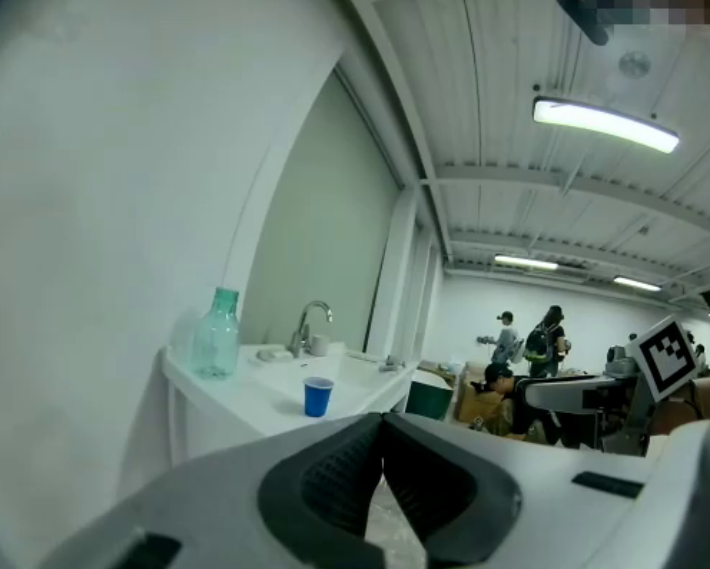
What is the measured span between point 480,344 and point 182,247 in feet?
15.08

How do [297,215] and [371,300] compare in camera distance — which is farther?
[371,300]

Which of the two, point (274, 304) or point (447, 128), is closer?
point (274, 304)

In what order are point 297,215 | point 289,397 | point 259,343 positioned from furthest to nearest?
point 297,215 > point 259,343 > point 289,397

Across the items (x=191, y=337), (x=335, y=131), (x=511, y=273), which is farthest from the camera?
(x=511, y=273)

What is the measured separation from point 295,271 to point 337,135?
3.134 feet

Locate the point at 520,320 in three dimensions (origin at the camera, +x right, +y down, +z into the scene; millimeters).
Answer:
(3325, 663, 3573)

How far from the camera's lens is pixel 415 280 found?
3212 millimetres

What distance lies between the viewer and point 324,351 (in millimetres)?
1034

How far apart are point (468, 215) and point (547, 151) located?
5.658 feet

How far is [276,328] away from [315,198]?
2.519 ft

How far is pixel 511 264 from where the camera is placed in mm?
3654

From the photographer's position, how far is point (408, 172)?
7.298 feet

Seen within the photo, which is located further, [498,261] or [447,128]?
[498,261]

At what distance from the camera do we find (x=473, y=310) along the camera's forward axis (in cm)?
398.4

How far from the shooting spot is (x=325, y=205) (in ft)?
4.40

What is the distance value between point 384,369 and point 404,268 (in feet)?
4.88

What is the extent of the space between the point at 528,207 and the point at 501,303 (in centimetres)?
212.2

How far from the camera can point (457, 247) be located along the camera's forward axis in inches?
160.40

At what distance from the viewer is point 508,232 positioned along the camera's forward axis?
10.746 ft

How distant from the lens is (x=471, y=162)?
2.15 metres

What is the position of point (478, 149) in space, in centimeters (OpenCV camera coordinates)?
(127.9, -149.2, 193.1)

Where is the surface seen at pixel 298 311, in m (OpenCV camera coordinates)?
(-0.323, 0.151, 1.210)
